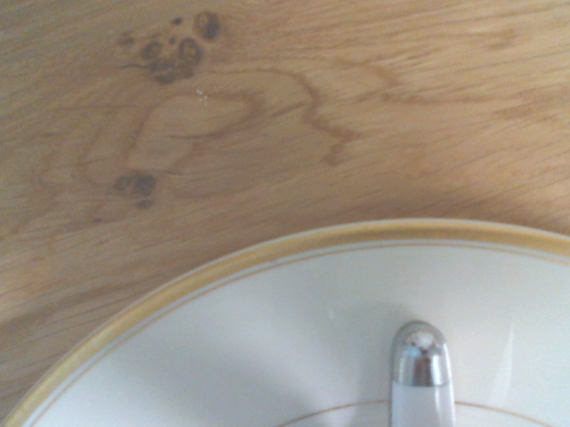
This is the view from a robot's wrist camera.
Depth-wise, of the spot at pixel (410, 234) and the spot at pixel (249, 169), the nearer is the spot at pixel (410, 234).
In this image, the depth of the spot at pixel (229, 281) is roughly 15.3 cm.
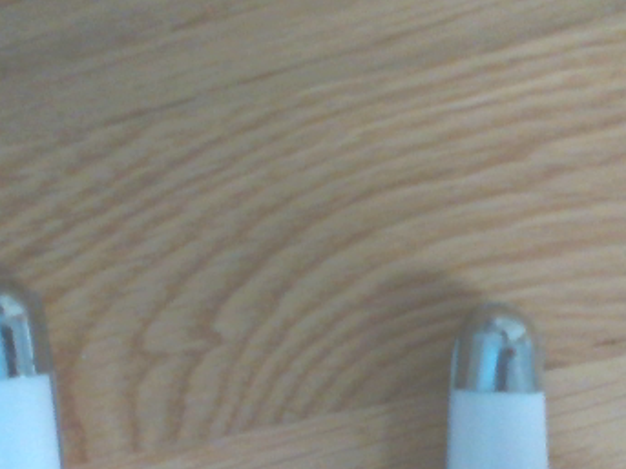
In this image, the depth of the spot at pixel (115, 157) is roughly 16.9 cm.
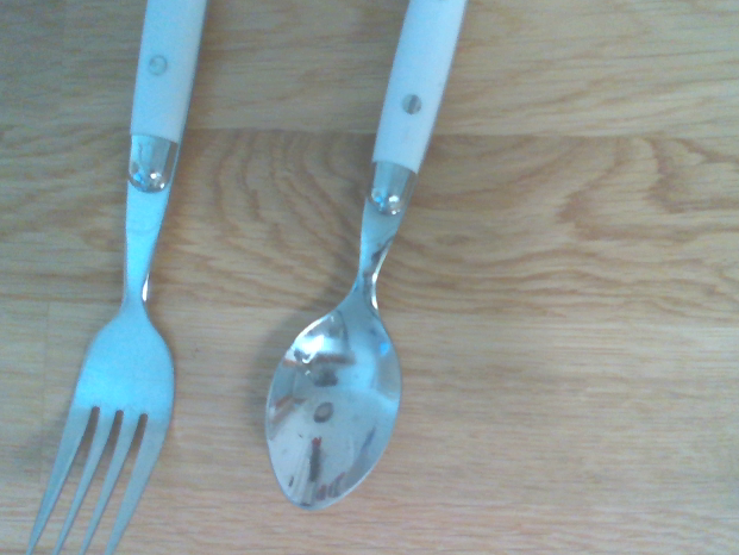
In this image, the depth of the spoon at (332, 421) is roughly 19.3 cm.
